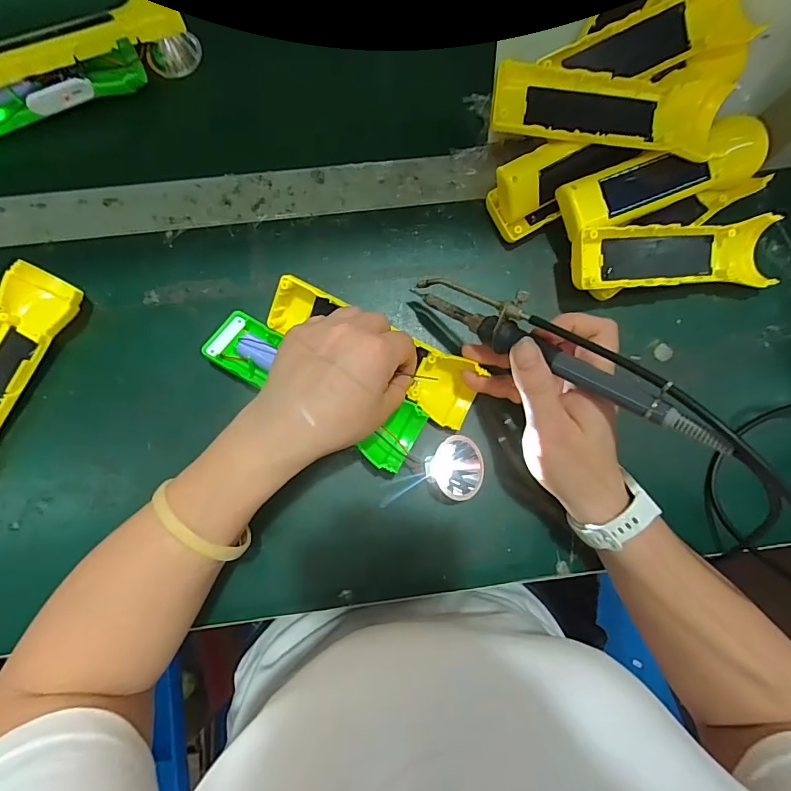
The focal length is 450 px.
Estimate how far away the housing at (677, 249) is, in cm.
34.3
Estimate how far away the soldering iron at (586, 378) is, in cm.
26.9
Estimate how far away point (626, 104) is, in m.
0.304
